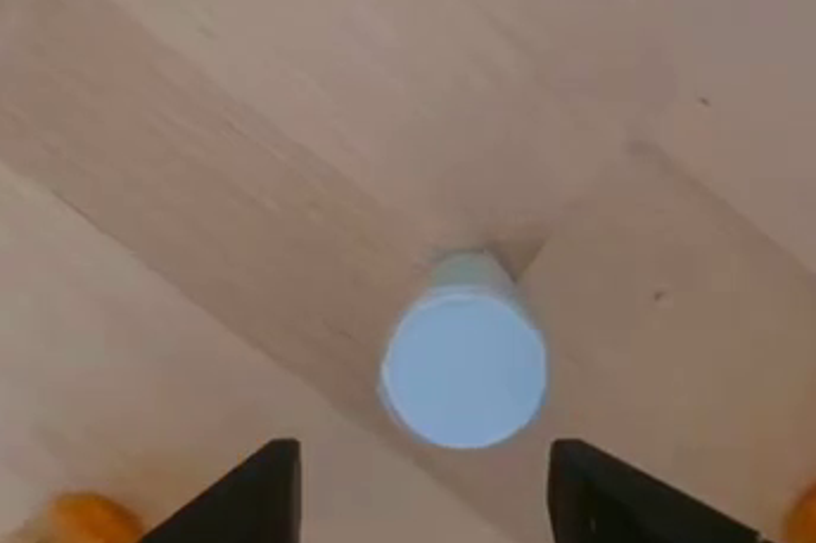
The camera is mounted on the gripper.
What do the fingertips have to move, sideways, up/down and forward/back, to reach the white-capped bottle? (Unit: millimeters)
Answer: 3 millimeters right, 11 millimeters up and 13 millimeters forward, gripper frame.
